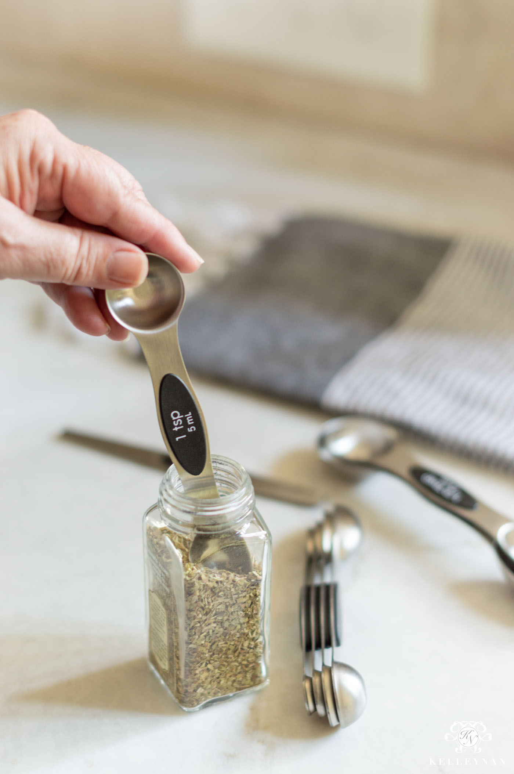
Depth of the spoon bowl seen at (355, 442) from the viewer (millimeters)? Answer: Estimated at 602 mm.
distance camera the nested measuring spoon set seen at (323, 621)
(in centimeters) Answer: About 48.3 cm.
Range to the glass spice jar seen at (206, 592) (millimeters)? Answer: Close to 441 mm.
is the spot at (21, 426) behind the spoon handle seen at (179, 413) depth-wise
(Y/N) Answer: Y.
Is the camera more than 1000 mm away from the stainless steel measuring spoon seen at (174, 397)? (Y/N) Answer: N.
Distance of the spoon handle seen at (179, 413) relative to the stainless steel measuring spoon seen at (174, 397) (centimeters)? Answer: Around 0.7 cm, point to point.
